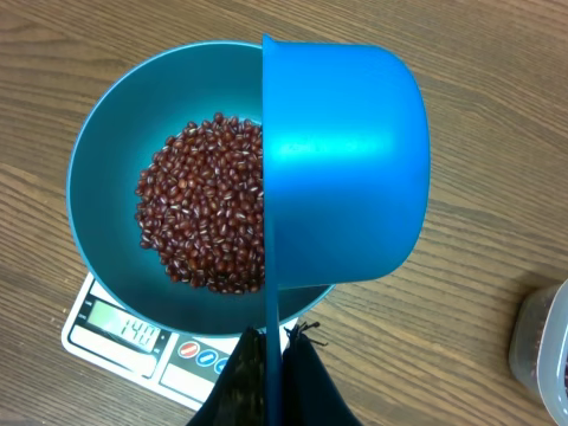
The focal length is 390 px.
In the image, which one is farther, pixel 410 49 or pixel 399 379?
pixel 410 49

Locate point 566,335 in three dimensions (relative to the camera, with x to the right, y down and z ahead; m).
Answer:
(0.176, 0.076, 0.236)

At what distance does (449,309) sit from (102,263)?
25.8 cm

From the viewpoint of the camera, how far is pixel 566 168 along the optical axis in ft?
1.091

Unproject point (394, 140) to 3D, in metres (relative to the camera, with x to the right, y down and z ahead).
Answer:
(0.029, -0.019, 0.099)

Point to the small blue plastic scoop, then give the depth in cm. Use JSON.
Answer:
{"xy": [348, 154], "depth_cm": 9.7}

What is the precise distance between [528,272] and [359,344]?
0.155 m

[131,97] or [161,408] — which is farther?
[161,408]

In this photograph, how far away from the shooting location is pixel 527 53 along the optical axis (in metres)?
0.348

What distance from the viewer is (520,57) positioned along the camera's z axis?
34.7 centimetres

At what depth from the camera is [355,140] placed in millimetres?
97

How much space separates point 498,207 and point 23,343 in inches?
15.53

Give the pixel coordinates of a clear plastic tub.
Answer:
[536, 326]

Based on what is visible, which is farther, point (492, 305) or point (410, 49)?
point (410, 49)

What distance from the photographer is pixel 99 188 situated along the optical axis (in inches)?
9.07

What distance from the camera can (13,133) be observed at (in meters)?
0.311

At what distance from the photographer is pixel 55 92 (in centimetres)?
31.8

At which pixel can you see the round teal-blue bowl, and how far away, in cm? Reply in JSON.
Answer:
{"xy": [104, 141], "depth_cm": 22.7}

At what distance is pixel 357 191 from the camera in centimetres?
9.9

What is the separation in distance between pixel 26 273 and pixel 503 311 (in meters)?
0.380
